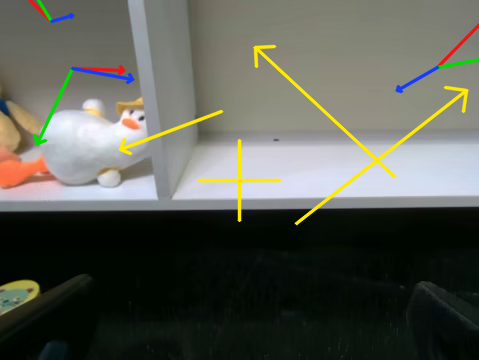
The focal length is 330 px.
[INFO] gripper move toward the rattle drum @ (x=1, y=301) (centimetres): left: 24.1; down: 16.9; forward: 13.8
